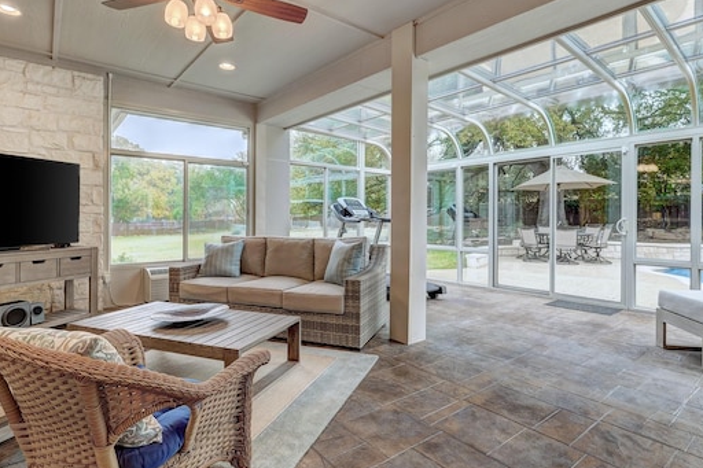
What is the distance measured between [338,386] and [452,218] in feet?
15.6

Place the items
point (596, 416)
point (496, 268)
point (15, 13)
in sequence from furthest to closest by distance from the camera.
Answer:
1. point (496, 268)
2. point (15, 13)
3. point (596, 416)

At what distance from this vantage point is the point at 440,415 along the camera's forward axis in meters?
2.25

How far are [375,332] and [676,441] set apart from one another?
89.0 inches

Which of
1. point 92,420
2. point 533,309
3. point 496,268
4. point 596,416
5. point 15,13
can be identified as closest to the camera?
point 92,420

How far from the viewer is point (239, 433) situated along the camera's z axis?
1491 mm

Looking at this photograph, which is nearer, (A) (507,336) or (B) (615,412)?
(B) (615,412)

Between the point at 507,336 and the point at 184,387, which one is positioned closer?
the point at 184,387

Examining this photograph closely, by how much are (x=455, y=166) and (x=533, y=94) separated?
6.17 feet

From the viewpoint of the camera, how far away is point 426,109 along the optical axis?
351 centimetres

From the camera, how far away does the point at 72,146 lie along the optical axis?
423cm

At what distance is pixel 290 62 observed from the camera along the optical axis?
4273 millimetres

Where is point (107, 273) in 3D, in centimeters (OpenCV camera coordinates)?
(-297, 48, 459)

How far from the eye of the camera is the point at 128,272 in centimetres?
480

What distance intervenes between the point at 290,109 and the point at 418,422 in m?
4.24

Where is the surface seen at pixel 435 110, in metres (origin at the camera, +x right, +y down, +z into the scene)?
(1.26, -1.85, 5.57)

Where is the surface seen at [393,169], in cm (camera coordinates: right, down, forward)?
(39, -61, 351)

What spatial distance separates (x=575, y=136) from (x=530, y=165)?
704 mm

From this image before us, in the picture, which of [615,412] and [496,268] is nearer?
[615,412]

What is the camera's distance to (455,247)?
6.62 meters

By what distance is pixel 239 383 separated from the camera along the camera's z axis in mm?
1451

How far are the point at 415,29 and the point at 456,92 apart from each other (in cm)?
190

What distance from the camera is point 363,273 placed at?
11.7ft
